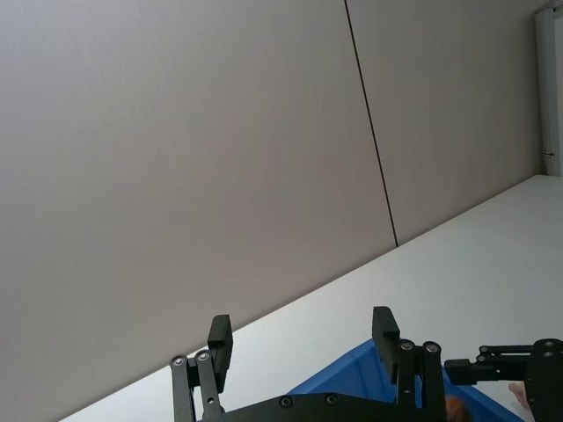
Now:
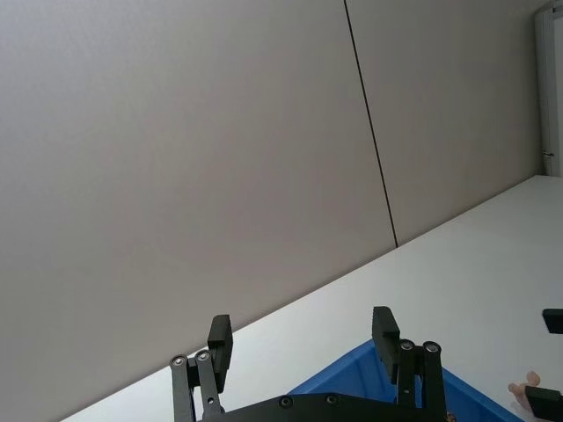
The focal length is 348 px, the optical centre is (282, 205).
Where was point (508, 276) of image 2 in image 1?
[508, 276]
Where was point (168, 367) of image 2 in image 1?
[168, 367]
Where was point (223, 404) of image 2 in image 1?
[223, 404]
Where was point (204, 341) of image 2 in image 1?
[204, 341]
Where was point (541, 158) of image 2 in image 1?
[541, 158]
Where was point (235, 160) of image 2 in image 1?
[235, 159]
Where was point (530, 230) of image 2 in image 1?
[530, 230]
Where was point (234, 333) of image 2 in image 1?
[234, 333]
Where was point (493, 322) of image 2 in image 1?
[493, 321]
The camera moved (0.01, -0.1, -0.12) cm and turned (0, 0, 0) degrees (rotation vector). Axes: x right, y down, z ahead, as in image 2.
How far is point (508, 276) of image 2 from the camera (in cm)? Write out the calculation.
Same point in image 1: (508, 276)
Lens distortion: small
Without the rotation = (508, 276) rotated by (0, 0, 0) degrees = (508, 276)
Parallax in x = 508 - 508 = 0 px, too small to triangulate
Depth ≈ 51.9 cm
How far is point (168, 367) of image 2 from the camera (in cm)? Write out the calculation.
Same point in image 1: (168, 367)
Lens distortion: small
Without the rotation = (168, 367) rotated by (0, 0, 0) degrees = (168, 367)
Parallax in x = 168 - 168 = 0 px, too small to triangulate
Depth ≈ 51.5 cm
